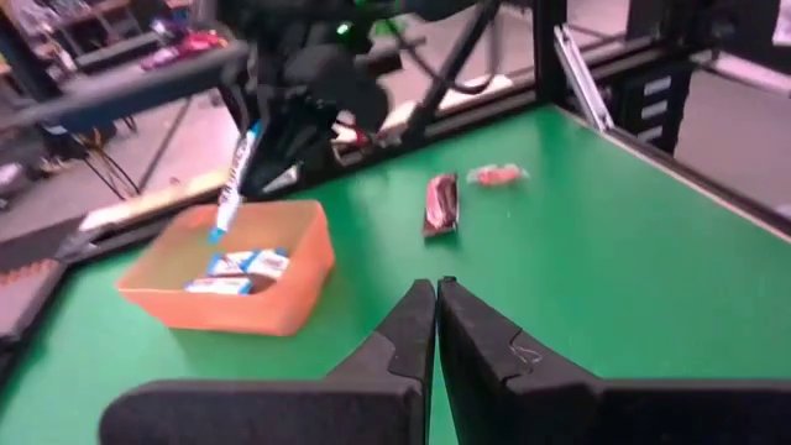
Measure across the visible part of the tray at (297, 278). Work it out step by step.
Real size ≈ 19.7 cm
Opposite edges: (130, 268), (333, 268)
Size in the image = 333 - 130 = 203 px
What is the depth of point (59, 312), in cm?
47.2
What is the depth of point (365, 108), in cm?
23.9
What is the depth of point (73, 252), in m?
0.546
